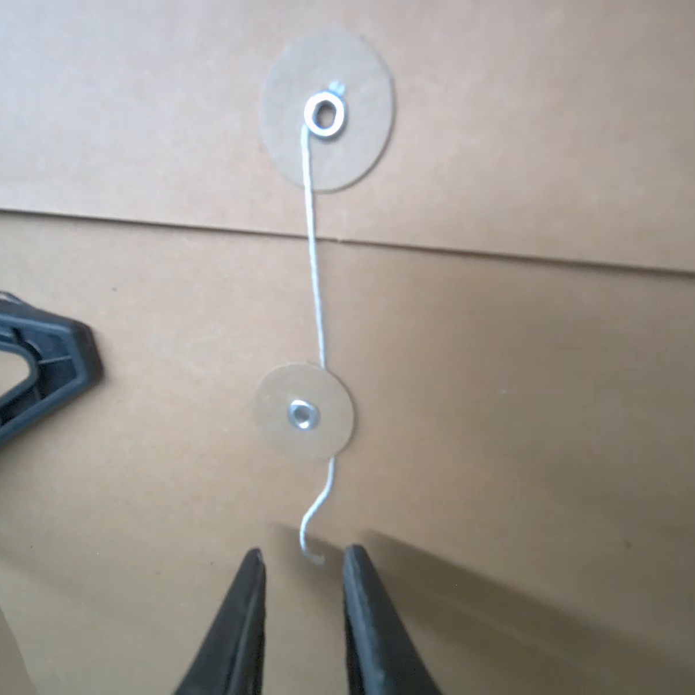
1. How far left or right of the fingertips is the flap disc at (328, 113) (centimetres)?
right: 0.4
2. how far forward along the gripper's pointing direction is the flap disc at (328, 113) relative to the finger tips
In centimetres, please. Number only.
1.3
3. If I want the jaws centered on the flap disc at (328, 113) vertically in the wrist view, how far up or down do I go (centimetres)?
up: 9.1
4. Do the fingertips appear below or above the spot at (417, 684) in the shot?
above
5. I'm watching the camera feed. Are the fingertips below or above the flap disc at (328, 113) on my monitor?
below
